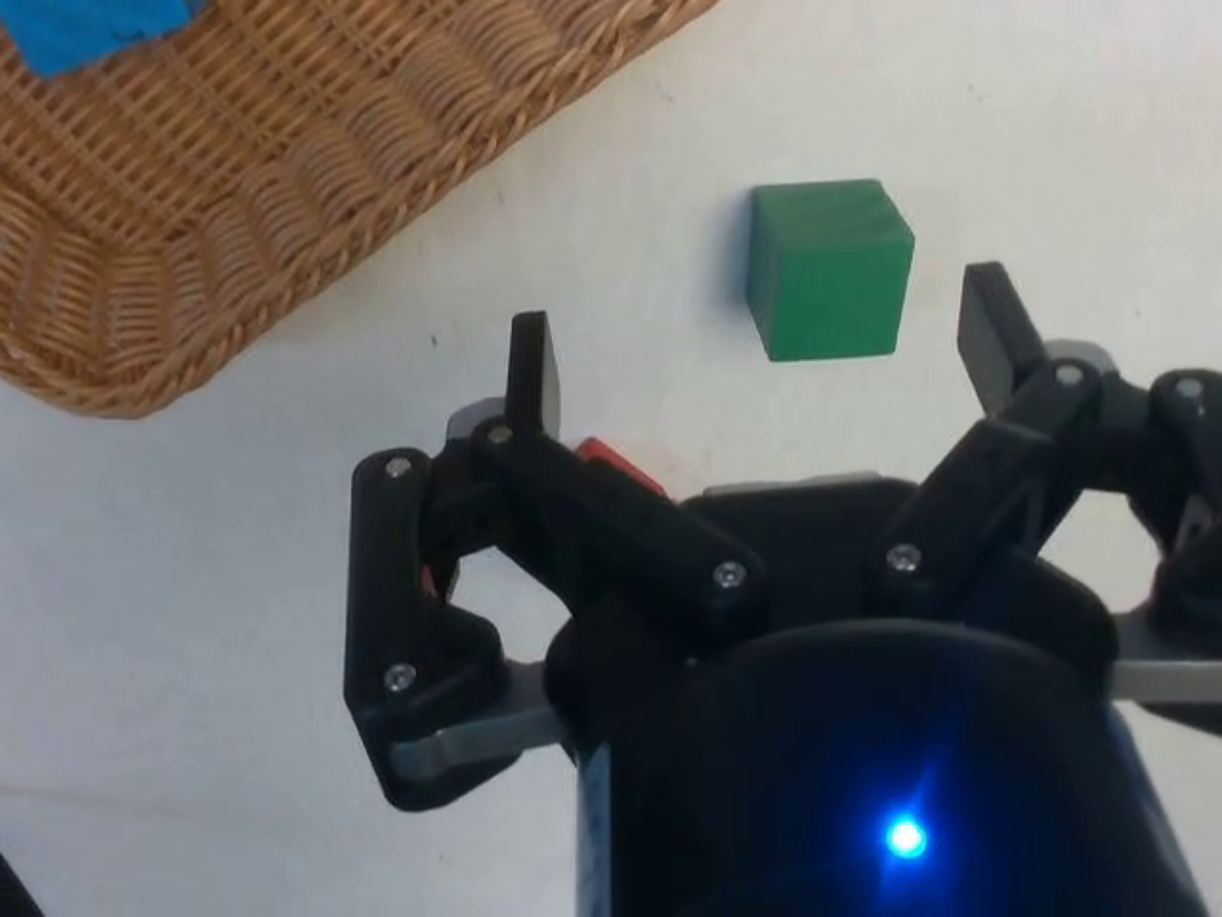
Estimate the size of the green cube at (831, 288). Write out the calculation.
Real size: about 6.5 cm
Edge pixels: (827, 184), (835, 357)
Size in pixels = sqrt((835 - 827)^2 + (357 - 184)^2) = 173 px
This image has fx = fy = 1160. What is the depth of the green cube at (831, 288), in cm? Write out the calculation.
Depth = focal length * real size / size in pixels = 1160 * 6.5 / 173 = 43.6 cm
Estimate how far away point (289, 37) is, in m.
0.38
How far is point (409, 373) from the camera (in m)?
0.48
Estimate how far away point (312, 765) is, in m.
0.64
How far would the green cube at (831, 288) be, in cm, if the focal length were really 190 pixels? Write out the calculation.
Depth = focal length * real size / size in pixels = 190 * 6.5 / 173 = 7.1 cm
